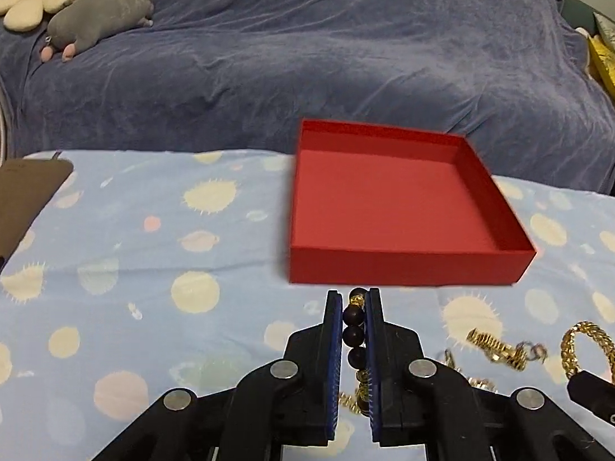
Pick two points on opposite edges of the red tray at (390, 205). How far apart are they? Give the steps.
Physical size ~ 25.3 cm
Edge pixels: (292, 201), (510, 207)
Size in the image = sqrt((510 - 292)**2 + (207 - 201)**2) = 218 px
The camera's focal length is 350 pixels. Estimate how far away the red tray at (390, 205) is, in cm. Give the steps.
Depth = focal length * physical size / size in the image = 350 * 25.3 / 218 = 40.6 cm
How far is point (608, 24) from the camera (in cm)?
124.1
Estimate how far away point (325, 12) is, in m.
1.02
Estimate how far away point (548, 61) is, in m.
1.15
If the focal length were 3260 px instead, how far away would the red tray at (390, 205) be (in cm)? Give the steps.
Depth = focal length * physical size / size in the image = 3260 * 25.3 / 218 = 378.3 cm
